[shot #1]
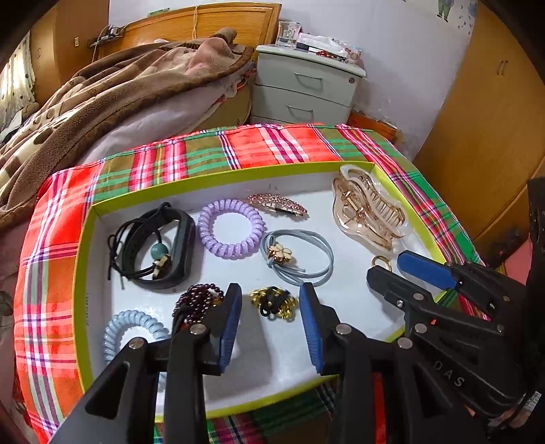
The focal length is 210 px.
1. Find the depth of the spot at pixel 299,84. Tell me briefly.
The spot at pixel 299,84 sits about 61.9 cm away.
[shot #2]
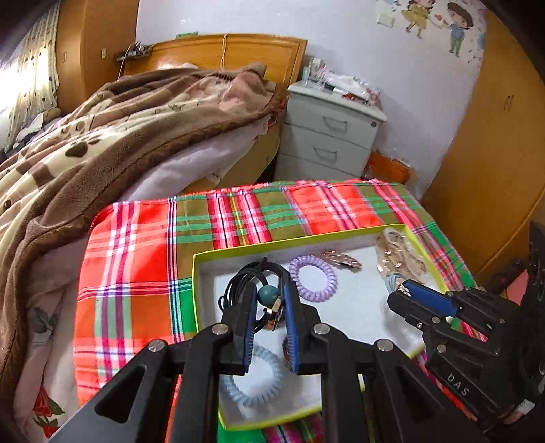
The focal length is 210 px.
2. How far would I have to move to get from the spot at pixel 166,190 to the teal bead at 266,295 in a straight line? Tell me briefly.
The distance is about 34.5 cm.
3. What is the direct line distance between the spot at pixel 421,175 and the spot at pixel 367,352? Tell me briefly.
approx 148.2 cm
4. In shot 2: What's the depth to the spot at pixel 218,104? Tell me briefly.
Close to 66.6 cm.
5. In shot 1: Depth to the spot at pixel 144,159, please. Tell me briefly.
Roughly 20.0 cm.
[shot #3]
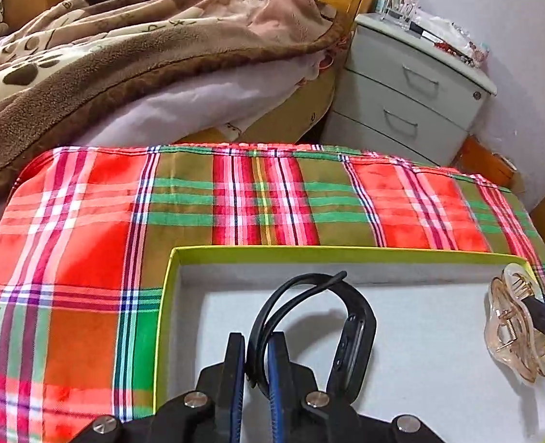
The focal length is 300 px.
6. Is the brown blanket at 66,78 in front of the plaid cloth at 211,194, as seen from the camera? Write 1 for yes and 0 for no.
0
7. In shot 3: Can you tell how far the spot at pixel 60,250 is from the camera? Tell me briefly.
Close to 14.6 cm.
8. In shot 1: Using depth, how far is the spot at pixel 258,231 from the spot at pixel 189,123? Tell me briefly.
It's about 44.1 cm.
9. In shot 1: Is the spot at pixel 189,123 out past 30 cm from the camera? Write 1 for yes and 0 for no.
1
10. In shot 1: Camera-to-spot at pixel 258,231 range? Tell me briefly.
Roughly 15.6 cm from the viewpoint.
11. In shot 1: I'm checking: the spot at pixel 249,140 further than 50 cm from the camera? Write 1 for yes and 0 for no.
0
